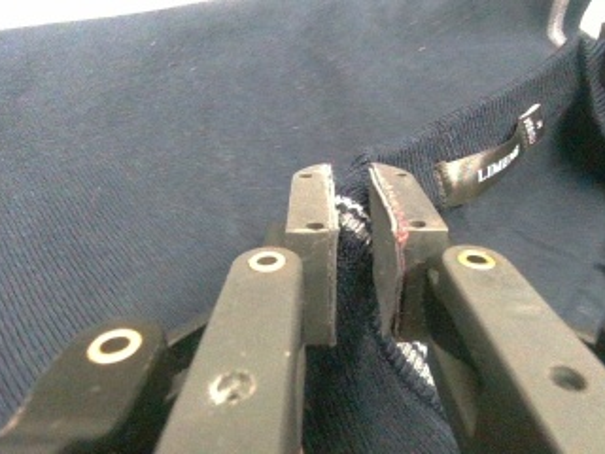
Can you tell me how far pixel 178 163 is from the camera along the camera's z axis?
0.173 metres

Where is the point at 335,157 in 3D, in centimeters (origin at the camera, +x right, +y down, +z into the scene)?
(1.6, -3.2, 19.0)

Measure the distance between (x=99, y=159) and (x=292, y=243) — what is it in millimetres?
113

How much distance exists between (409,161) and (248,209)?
0.213 ft

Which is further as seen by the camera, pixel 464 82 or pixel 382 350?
pixel 464 82

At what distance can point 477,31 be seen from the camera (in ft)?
0.907

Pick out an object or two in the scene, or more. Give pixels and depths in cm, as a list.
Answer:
- collar (456,142): 15.9 cm

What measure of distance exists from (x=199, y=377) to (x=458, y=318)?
0.141ft

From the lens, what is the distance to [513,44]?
0.910 ft

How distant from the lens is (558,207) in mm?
188

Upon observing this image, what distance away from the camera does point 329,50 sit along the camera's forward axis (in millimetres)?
234

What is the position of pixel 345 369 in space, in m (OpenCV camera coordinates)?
(0.012, 0.040, 0.114)

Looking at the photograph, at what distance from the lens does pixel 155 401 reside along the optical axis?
6.1 centimetres

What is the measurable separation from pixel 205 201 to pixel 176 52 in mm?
89

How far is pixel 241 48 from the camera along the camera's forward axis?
21.9 centimetres

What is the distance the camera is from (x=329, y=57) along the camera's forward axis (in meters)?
0.231

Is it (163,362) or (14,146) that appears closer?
(163,362)

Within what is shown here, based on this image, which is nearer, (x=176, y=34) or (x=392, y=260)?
(x=392, y=260)
